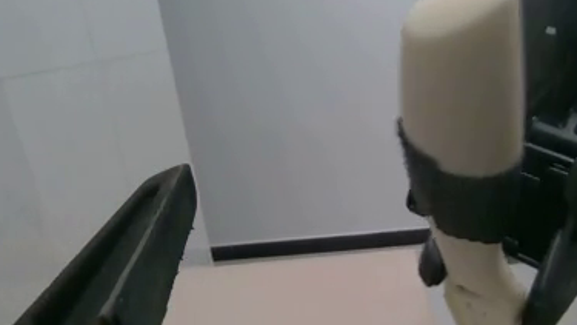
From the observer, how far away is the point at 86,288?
0.299 ft

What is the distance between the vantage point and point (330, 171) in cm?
180.3

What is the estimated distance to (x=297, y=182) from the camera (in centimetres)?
180.0

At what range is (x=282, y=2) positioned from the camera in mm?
1652

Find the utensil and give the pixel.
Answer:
(465, 80)

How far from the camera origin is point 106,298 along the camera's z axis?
0.288 feet

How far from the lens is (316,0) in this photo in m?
1.65

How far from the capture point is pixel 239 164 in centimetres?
174.8
